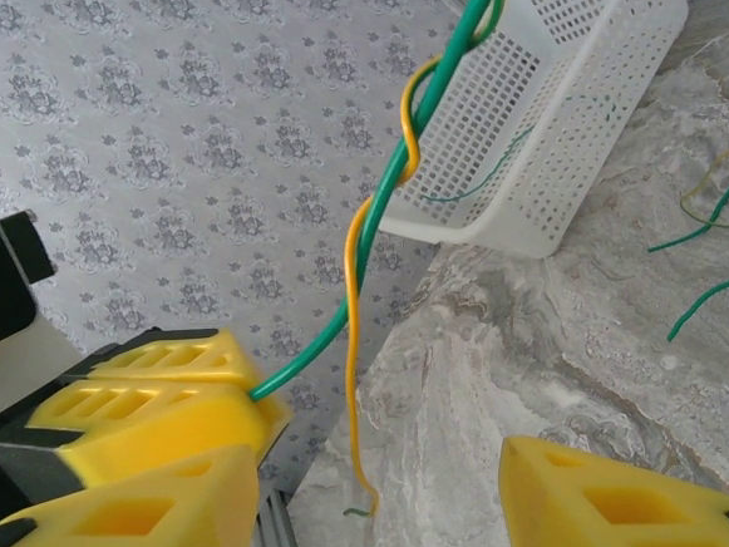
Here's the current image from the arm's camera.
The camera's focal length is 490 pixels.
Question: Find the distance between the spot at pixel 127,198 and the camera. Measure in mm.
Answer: 574 mm

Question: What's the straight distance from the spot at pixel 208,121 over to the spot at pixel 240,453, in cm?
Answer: 57.1 cm

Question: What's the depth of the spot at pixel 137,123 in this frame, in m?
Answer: 0.565 m

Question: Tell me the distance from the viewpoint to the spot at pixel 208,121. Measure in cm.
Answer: 58.9 cm

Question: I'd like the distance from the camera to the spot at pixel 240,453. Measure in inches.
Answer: 3.4 in

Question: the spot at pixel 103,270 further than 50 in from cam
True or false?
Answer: false

